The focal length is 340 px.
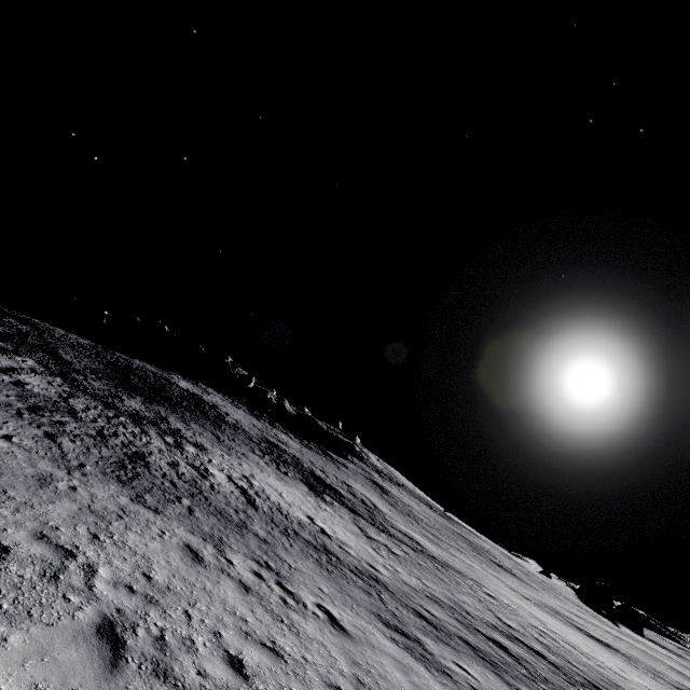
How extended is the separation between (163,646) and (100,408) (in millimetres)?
18922

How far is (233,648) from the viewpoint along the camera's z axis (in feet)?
19.0

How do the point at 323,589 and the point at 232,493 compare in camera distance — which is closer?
the point at 323,589

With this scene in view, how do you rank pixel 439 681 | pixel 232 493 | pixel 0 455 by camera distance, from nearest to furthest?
pixel 439 681
pixel 0 455
pixel 232 493

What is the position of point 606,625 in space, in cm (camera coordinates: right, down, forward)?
(3723, 3999, 4912)

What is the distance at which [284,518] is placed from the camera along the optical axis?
1661 cm

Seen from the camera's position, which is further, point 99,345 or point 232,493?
point 99,345

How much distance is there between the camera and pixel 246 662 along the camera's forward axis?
5.59 m

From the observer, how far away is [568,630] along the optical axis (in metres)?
27.1

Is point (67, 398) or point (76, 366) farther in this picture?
point (76, 366)

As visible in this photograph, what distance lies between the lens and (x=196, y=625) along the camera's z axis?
5.90 metres

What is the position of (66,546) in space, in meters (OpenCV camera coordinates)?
(-5.13, 3.70, 6.36)

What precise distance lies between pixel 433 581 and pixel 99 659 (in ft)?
64.1

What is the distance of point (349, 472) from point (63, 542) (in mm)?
45076

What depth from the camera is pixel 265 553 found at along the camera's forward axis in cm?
1113

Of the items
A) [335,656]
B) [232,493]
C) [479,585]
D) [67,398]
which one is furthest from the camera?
[479,585]

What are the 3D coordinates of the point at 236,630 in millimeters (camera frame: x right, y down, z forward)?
(-1992, 5244, 6344)

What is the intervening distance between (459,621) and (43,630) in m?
15.5

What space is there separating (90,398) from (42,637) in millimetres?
20534

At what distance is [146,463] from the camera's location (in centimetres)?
1415

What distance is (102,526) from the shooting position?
25.4 feet

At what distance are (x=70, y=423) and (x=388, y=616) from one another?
14.5m

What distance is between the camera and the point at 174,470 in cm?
1497
